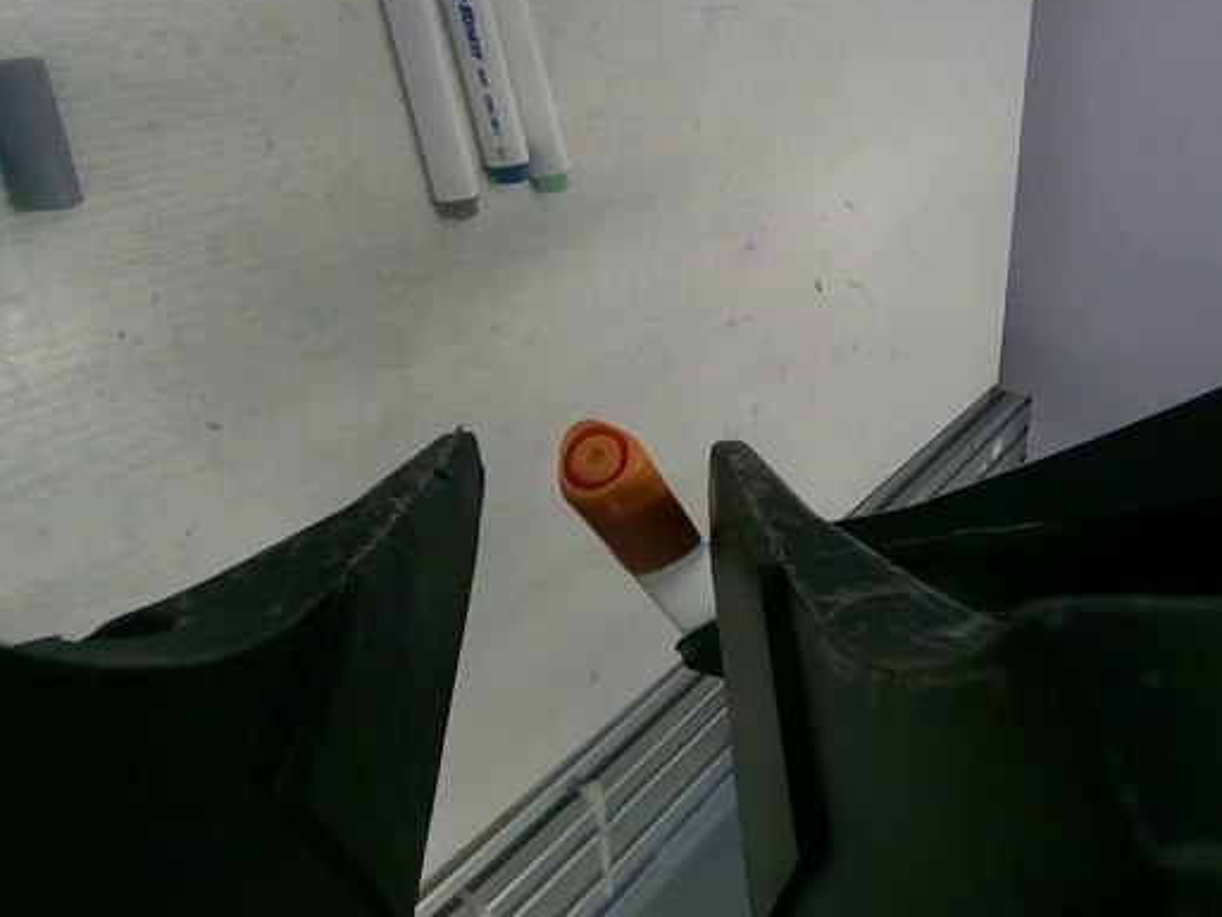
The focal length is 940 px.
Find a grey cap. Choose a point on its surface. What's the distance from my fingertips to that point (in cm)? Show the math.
Where the fingertips would meet: at (591, 459), depth ≈ 14.9 cm
Grey cap: at (15, 89), depth ≈ 18.7 cm
Ahead = object depth - fingertip depth = 18.7 - 14.9 = 3.8 cm
Right of the fingertips ≈ -11.8 cm
Down from the fingertips ≈ -7.0 cm
Total distance = √(ahead² + right² + down²) = √(3.8² + (-11.8)² + (-7.0)²) = 14.2 cm
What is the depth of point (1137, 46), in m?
0.63
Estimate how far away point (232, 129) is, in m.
0.23
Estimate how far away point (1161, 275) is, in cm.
67.1
